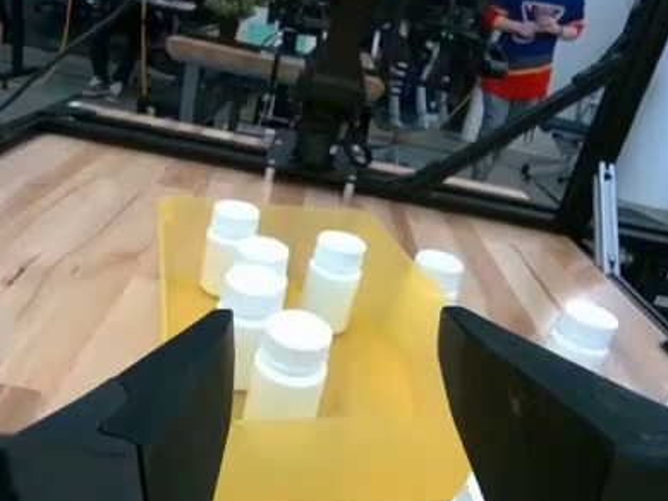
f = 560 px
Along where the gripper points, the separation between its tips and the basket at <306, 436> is 4.0 in.
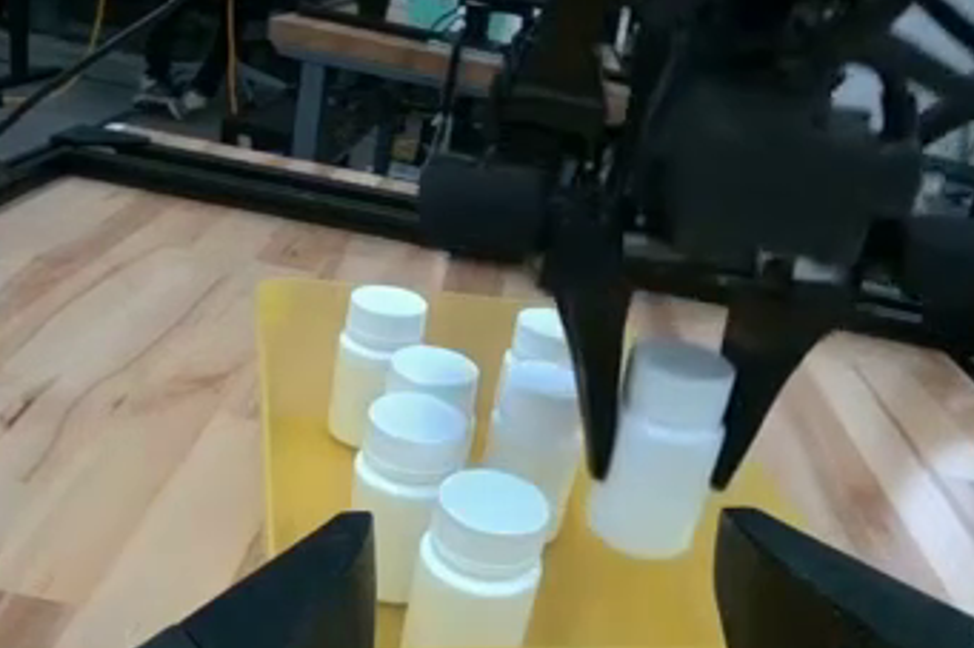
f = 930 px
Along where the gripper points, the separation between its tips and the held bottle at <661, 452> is 7.5 in.
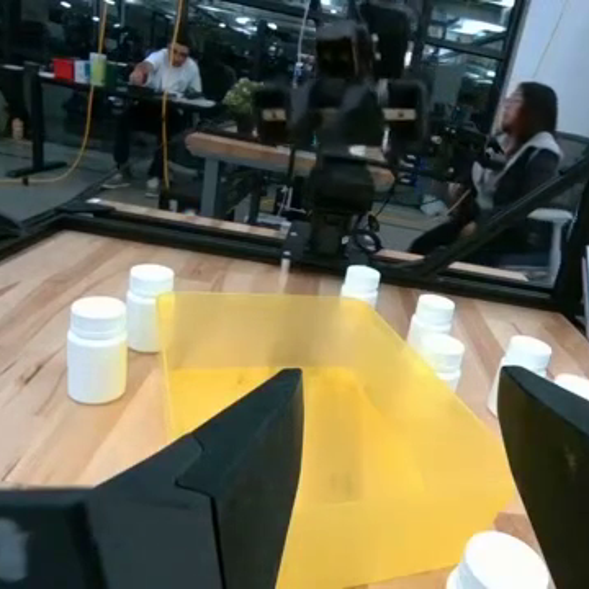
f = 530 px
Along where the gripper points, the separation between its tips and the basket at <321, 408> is 11.1 in.
